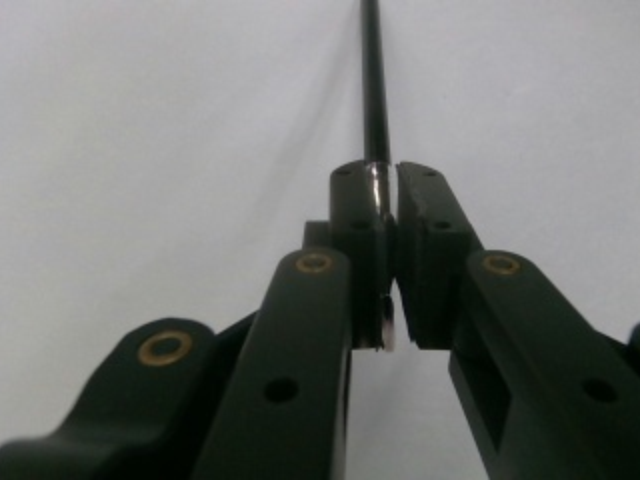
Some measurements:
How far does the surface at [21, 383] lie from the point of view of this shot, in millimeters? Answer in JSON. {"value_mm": 148}
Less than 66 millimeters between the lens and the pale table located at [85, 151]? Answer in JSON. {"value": false}
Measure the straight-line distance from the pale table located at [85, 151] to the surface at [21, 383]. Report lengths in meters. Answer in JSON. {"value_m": 0.080}
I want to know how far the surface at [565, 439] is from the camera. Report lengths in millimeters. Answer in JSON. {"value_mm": 47}
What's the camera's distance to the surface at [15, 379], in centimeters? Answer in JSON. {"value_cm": 14.8}
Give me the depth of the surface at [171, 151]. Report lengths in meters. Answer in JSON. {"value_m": 0.163}
